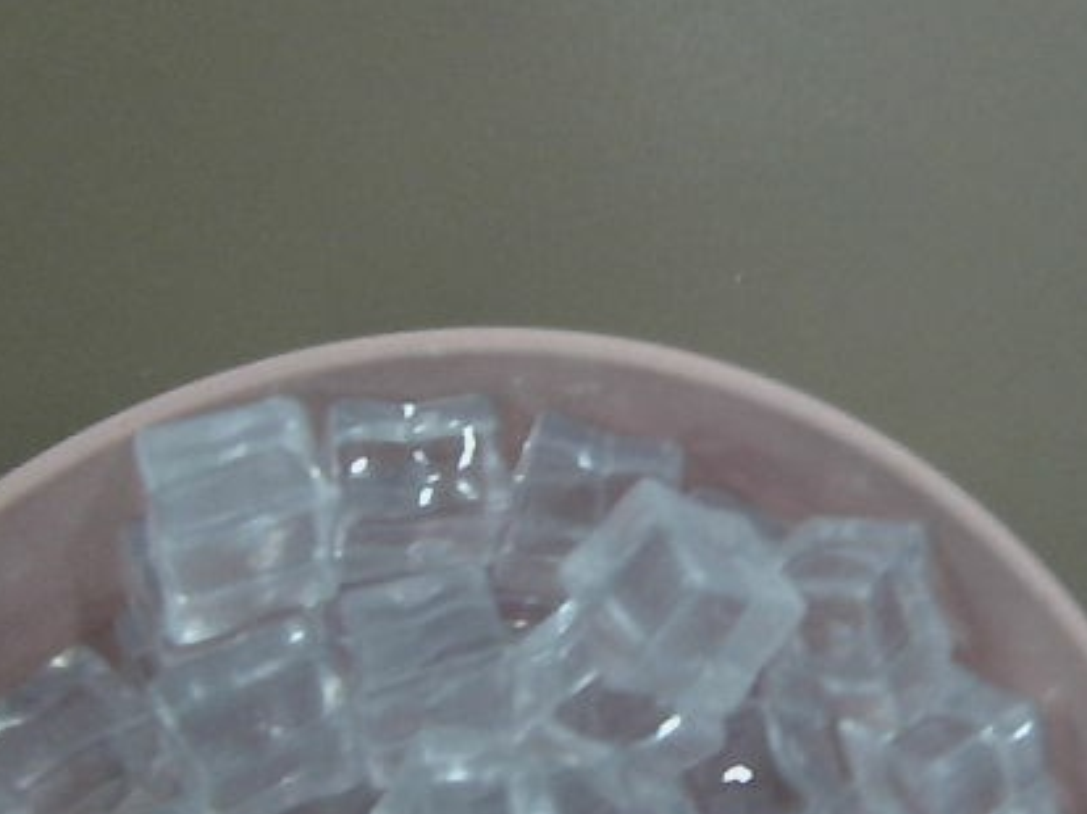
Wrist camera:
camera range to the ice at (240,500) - 17.6 cm
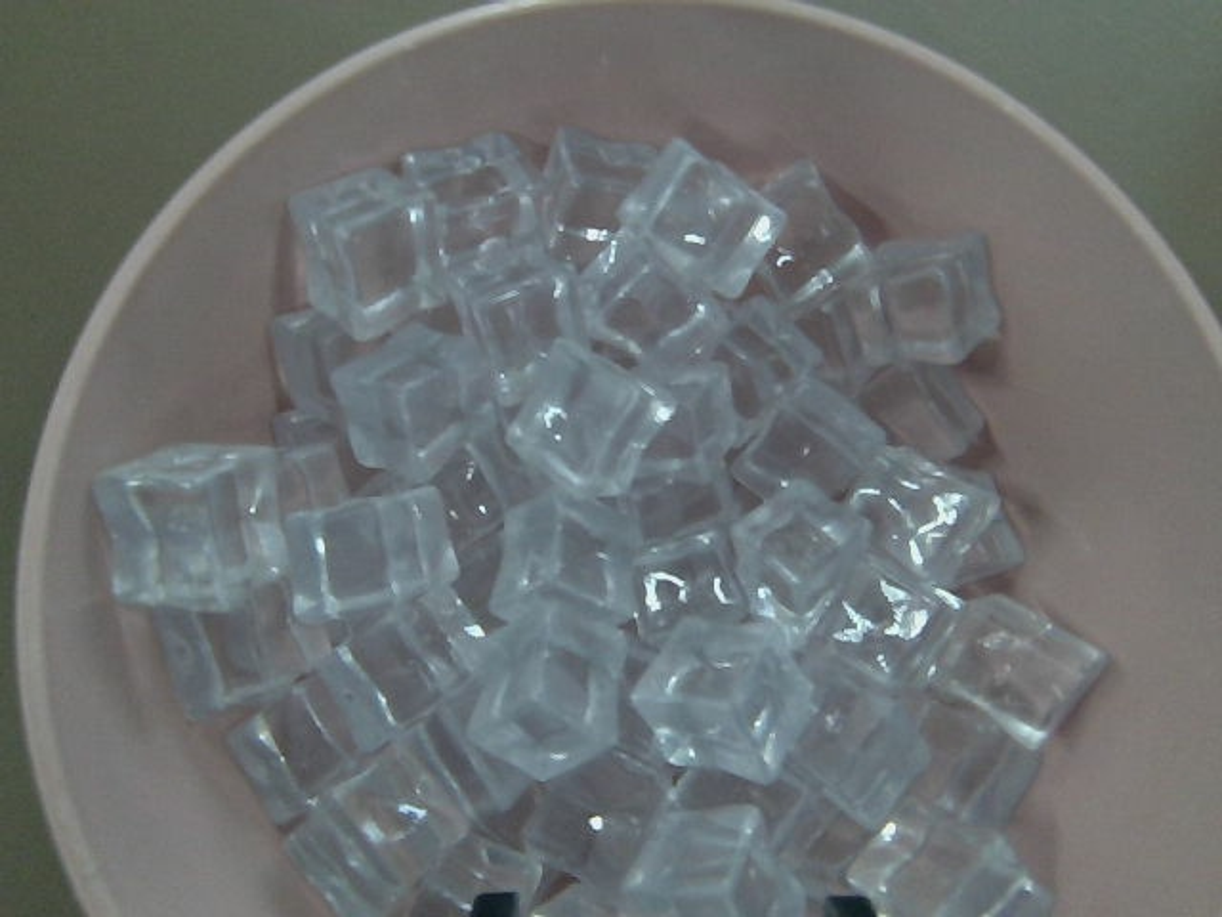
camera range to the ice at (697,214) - 19.0 cm
